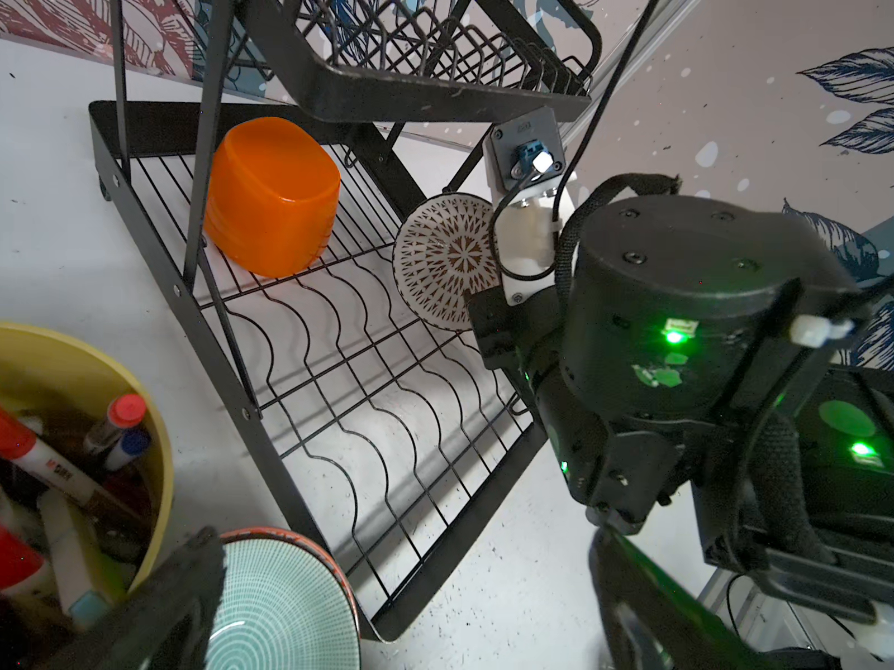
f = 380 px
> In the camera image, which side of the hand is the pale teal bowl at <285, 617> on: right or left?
Left.
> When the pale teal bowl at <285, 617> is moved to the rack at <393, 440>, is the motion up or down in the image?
Up.
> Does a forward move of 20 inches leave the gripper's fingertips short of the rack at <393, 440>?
No.
